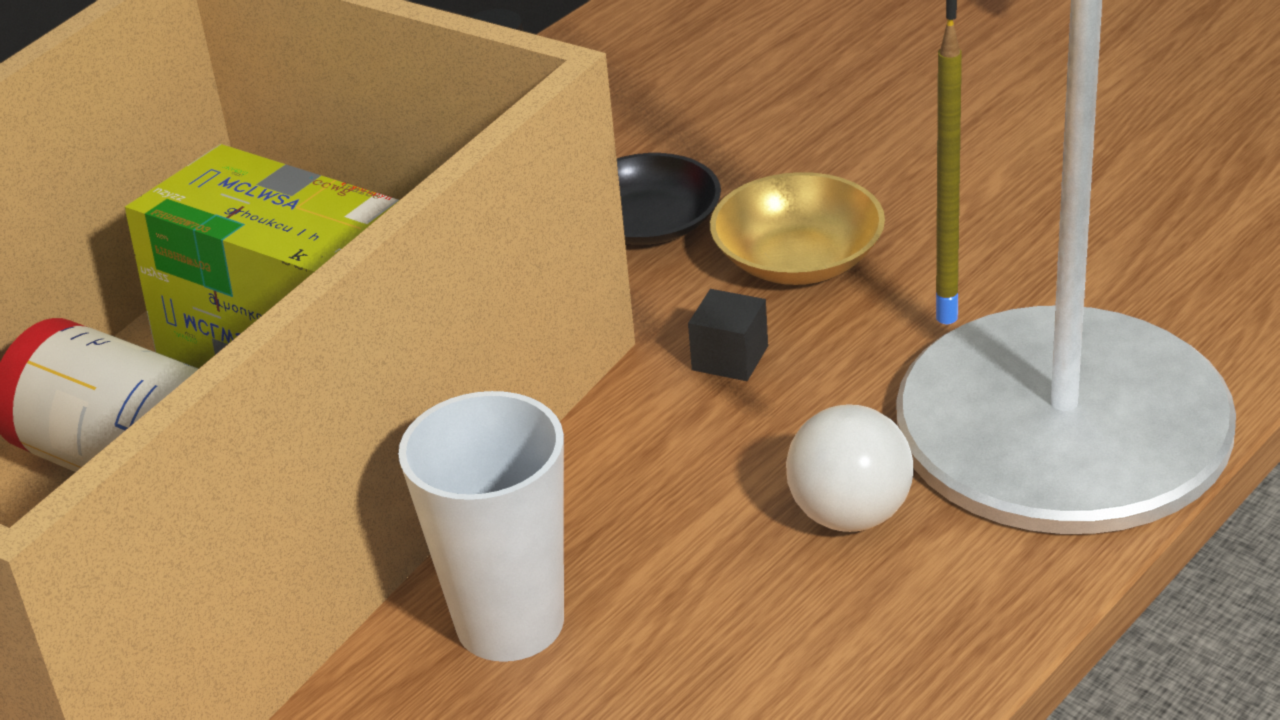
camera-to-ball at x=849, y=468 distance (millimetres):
942
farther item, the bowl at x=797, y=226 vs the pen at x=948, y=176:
bowl
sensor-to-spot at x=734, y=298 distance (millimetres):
1074
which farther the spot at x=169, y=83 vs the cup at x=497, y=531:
spot at x=169, y=83
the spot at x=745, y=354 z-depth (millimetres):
1059
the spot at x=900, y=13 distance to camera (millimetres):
1340
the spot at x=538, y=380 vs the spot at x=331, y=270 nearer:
spot at x=331, y=270
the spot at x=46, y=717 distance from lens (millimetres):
812
